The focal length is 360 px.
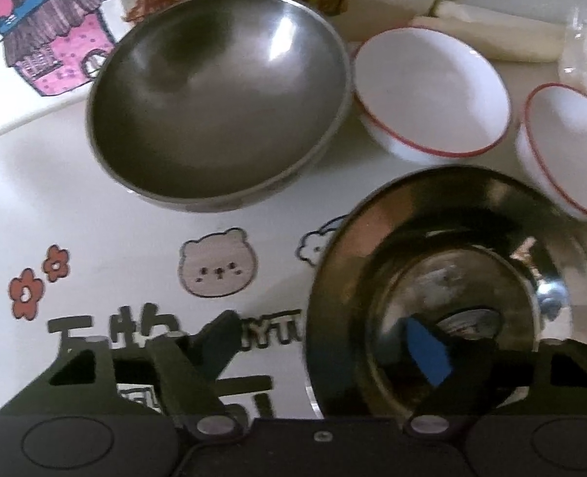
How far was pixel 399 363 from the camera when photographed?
16.2 cm

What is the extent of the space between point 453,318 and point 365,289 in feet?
0.166

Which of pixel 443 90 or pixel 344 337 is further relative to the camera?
pixel 443 90

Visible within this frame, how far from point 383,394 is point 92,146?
0.174m

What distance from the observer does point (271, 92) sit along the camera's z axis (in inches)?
6.77

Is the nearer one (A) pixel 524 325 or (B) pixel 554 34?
(A) pixel 524 325

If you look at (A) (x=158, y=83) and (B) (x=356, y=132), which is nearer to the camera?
(A) (x=158, y=83)

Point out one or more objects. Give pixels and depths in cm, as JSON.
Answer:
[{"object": "steel bowl", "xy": [217, 102], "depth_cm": 17.3}]

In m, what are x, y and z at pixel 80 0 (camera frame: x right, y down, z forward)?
(-0.123, -0.131, 0.145)

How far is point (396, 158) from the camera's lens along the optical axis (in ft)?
0.636

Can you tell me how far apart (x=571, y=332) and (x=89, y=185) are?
0.292 metres

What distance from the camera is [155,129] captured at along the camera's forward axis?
6.53 inches

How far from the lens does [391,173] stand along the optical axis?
0.191 metres

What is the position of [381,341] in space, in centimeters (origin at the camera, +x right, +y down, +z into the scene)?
(4.1, 4.9, 16.5)

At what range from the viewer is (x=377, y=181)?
0.624 feet

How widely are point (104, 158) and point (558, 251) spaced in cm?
22.9

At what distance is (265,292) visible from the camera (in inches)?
6.93

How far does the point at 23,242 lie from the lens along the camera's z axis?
0.611 ft
